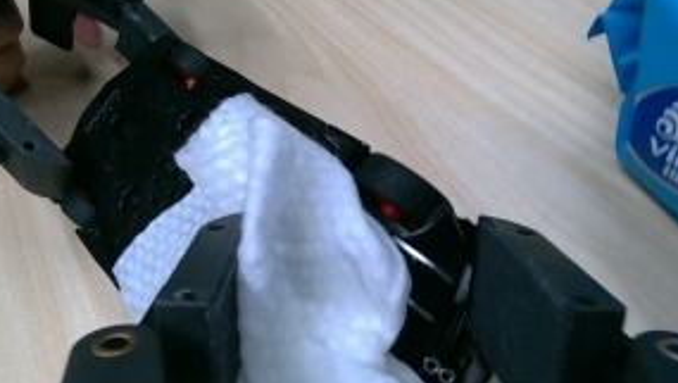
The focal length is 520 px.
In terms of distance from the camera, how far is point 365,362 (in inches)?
3.24

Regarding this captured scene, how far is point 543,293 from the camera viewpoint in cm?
7.3

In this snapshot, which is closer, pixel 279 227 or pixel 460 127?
pixel 279 227

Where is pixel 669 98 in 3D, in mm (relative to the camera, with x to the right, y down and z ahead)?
(69, -19, 112)

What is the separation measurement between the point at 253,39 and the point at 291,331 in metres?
0.17

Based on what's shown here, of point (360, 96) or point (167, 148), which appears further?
point (360, 96)

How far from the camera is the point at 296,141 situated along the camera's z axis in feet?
0.34

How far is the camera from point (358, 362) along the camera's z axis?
0.269ft

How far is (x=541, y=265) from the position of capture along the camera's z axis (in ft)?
0.26

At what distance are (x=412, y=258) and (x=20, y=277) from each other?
15.2 cm

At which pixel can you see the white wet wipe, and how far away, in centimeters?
(308, 289), 8.7 centimeters

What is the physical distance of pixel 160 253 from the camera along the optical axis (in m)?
0.12

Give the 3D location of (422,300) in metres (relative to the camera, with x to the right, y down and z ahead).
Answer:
(0.016, 0.021, 0.097)

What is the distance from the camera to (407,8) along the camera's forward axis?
208 millimetres

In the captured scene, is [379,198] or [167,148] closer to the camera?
[379,198]

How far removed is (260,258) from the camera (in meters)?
0.09

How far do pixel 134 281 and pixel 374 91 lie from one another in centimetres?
10.6

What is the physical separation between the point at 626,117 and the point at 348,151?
7.5cm
